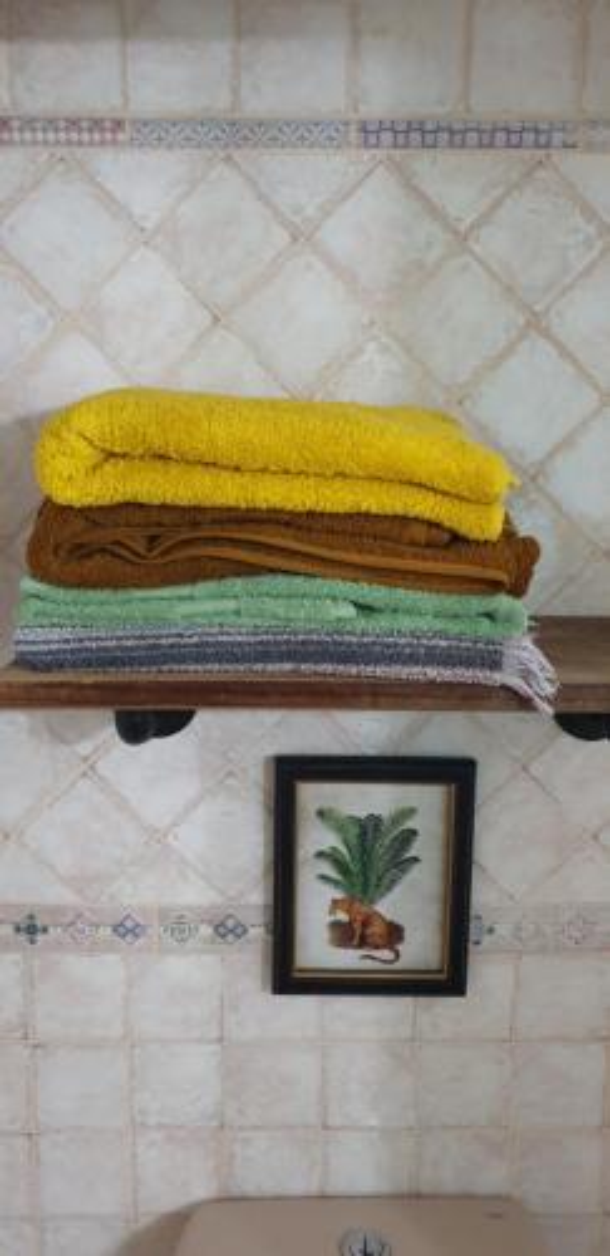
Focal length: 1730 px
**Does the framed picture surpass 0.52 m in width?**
no

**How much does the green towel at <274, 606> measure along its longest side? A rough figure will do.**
Maybe 0.5 m.

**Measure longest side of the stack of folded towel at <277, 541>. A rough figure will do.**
close to 0.5 m

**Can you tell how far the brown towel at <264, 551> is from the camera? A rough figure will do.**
Roughly 1.6 m from the viewpoint.

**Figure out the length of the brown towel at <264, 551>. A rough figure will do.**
Probably 0.5 m.

